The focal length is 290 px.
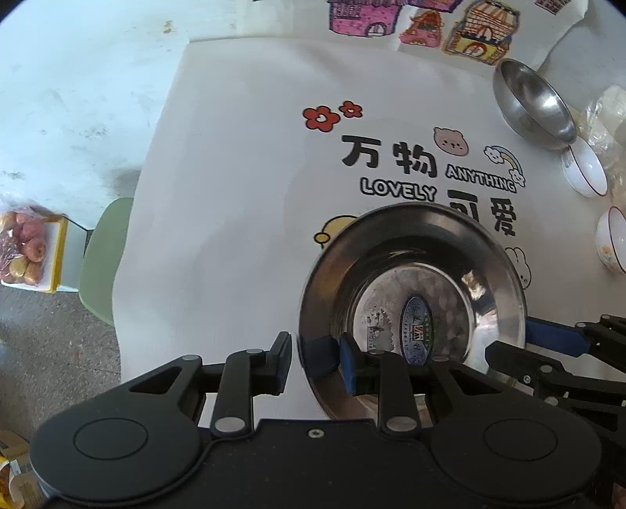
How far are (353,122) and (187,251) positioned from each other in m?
0.175

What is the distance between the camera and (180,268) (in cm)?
19.2

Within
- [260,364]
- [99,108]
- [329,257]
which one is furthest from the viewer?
[99,108]

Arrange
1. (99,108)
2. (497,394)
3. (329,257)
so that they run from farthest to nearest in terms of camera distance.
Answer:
(99,108), (329,257), (497,394)

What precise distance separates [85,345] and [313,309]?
39.98 inches

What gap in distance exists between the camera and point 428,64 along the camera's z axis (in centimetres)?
26.3

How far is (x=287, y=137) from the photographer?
0.222 metres

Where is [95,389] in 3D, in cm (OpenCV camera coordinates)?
(-75.1, 40.6, 71.9)

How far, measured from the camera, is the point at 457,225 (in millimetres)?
171

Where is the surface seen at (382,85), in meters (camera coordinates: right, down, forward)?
(0.067, -0.186, 0.247)

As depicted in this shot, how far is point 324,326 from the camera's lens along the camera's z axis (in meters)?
0.157

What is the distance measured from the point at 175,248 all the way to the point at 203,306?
4.8 centimetres

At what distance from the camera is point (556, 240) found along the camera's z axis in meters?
0.234

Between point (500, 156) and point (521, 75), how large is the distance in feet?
0.424

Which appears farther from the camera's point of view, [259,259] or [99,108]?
[99,108]

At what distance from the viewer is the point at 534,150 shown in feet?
0.843

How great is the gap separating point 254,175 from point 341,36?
0.209 meters

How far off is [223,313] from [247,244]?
51mm

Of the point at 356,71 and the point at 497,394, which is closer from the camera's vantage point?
the point at 497,394

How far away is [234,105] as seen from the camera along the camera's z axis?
22.5cm

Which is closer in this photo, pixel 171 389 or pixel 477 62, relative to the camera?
pixel 171 389

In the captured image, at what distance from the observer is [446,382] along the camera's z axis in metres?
0.075

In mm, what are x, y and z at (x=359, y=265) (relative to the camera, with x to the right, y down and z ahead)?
(25, -3, 169)
